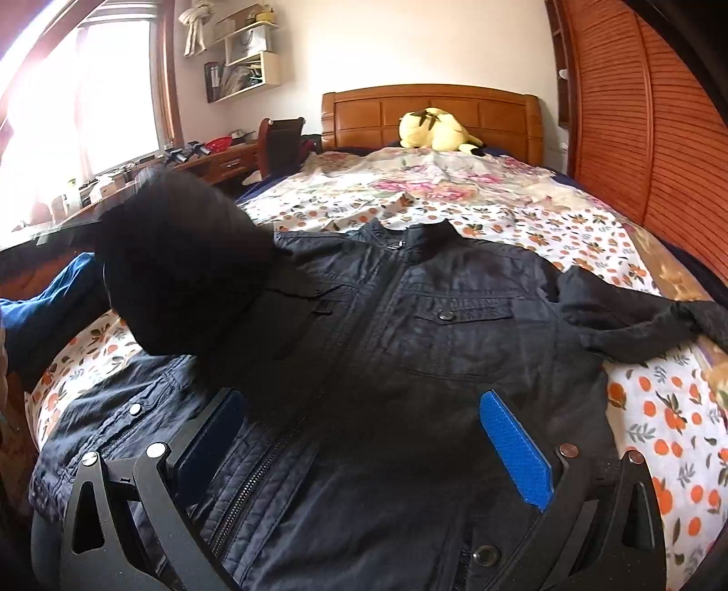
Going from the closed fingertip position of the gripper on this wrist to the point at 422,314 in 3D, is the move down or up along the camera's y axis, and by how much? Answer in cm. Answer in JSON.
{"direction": "up", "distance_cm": 3.2}

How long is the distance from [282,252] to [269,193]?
2.298 ft

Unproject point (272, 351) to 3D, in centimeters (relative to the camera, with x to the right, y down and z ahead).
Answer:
(-9.3, 4.2, 27.6)

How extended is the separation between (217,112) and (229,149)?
1.804 ft

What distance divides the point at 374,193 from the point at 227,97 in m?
1.71

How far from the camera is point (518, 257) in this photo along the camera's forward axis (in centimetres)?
36.5

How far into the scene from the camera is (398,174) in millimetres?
1062

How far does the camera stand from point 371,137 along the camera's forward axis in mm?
1523

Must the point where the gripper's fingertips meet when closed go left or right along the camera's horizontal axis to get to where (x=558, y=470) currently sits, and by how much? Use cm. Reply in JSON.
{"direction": "right", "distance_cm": 5.3}

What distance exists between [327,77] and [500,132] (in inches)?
47.01

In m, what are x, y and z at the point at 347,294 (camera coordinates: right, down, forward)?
(-0.019, -0.019, 0.354)

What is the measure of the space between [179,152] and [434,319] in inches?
70.08

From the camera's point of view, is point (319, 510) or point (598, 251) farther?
point (598, 251)

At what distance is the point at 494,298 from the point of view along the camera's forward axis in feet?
1.01

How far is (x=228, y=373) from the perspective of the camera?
24.7cm

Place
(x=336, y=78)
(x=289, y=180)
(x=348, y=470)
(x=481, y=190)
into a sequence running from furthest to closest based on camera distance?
(x=336, y=78) > (x=289, y=180) > (x=481, y=190) > (x=348, y=470)

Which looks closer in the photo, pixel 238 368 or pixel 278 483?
pixel 278 483

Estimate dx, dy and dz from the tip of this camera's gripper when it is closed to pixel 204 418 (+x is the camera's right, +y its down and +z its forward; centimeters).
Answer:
(-5.5, 0.0, -5.0)

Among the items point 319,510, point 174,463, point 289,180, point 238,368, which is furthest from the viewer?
point 289,180

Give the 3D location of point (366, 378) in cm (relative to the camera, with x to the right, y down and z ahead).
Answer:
(0.3, 5.8, 23.5)

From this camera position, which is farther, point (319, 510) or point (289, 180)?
point (289, 180)

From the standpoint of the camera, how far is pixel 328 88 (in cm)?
147.4

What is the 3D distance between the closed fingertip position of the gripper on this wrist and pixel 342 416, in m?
0.09

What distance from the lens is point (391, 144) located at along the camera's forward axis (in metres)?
1.44

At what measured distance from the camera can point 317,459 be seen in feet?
0.55

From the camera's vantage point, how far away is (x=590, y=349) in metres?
0.21

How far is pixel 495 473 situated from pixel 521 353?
0.390 feet
